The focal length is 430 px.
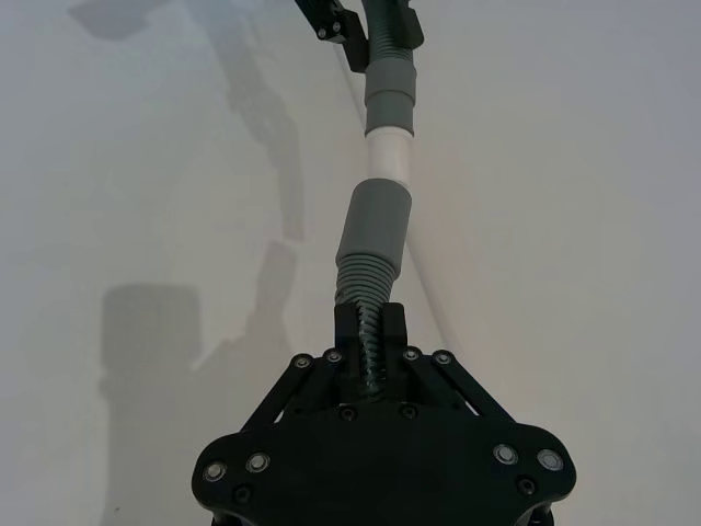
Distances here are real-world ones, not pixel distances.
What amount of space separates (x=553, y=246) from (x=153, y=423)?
384 millimetres

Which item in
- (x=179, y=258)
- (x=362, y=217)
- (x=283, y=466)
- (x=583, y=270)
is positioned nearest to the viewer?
(x=283, y=466)

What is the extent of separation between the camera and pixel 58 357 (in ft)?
0.767

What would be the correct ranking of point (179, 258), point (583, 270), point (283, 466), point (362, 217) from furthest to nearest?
point (583, 270), point (179, 258), point (362, 217), point (283, 466)

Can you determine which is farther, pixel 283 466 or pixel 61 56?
pixel 61 56

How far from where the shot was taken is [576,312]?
41.6 centimetres

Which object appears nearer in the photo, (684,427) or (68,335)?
(68,335)

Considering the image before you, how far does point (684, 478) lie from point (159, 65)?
564mm

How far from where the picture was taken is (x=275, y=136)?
40.2 centimetres

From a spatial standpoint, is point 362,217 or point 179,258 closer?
point 362,217

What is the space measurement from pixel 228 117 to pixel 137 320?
0.652ft

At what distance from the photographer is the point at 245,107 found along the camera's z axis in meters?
0.394

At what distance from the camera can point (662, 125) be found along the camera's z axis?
0.389m

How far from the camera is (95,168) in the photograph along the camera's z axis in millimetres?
288

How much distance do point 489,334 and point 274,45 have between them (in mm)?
391

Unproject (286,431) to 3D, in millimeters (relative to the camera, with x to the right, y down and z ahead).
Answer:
(-18, 45, 114)

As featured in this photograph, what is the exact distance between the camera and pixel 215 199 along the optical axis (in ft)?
1.090

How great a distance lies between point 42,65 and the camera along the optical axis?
295 mm

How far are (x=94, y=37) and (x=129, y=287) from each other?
0.206 m

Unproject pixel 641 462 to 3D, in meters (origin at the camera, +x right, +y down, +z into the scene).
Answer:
(0.258, 0.179, 0.381)

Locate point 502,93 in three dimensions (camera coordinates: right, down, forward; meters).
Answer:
(0.168, -0.191, 0.482)

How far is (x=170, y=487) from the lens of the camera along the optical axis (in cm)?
23.6

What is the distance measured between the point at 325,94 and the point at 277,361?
0.309 metres
